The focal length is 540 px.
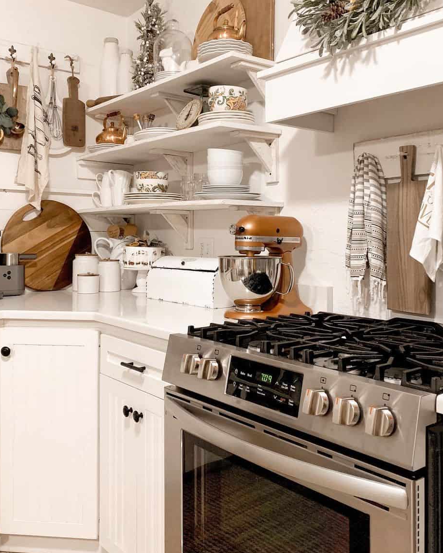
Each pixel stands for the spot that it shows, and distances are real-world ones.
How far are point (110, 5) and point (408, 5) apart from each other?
2162 millimetres

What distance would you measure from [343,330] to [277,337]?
20 cm

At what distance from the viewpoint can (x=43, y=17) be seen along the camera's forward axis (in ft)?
9.30

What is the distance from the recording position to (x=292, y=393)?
1113 millimetres

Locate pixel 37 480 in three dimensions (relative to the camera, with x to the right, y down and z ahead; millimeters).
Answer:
(-699, 776, 2071)

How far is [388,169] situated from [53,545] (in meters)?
1.86

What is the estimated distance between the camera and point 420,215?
1.51 meters

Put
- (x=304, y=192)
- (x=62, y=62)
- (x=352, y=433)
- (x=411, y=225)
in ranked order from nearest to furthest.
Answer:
(x=352, y=433), (x=411, y=225), (x=304, y=192), (x=62, y=62)

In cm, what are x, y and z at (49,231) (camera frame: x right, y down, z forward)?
(-89, -23, 281)

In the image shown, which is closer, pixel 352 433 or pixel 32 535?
pixel 352 433

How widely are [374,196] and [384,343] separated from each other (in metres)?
0.57

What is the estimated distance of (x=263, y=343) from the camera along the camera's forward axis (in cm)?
125

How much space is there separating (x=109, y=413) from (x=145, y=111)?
162 centimetres

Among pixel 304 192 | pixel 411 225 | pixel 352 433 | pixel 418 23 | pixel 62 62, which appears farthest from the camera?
pixel 62 62

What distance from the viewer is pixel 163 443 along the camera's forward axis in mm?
1669

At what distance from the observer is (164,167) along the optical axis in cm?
280

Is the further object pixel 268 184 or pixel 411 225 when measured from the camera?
pixel 268 184

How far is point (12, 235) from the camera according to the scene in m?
2.73

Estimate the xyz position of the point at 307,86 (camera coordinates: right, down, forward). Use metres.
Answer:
(0.24, -0.53, 1.53)

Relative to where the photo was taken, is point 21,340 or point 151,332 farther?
point 21,340

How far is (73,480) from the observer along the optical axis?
2.05 metres

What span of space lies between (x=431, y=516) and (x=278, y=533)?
382 mm

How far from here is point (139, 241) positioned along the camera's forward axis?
2.58 m
